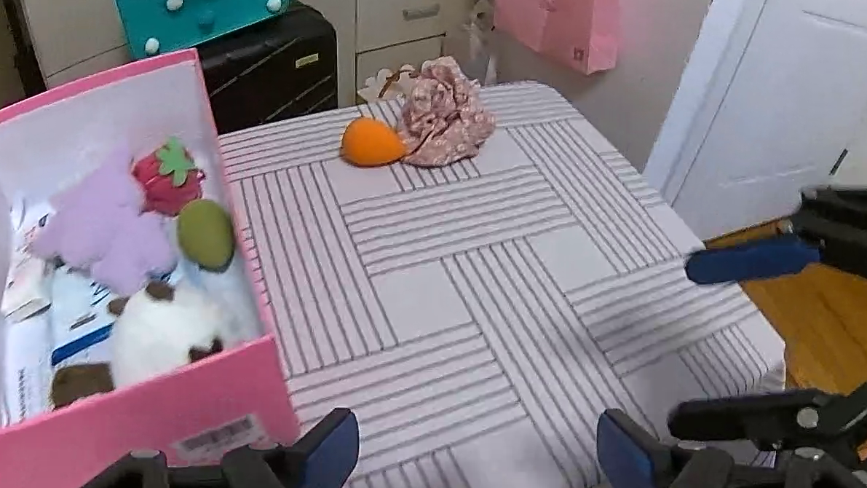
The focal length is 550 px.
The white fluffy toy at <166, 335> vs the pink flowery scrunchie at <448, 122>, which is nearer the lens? white fluffy toy
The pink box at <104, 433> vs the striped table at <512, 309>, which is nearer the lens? pink box
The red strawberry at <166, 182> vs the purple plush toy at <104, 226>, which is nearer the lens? purple plush toy
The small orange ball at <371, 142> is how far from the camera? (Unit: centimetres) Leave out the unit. 43.0
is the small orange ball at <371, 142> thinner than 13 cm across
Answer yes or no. Yes
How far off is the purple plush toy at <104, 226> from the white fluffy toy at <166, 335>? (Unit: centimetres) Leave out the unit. 11.6
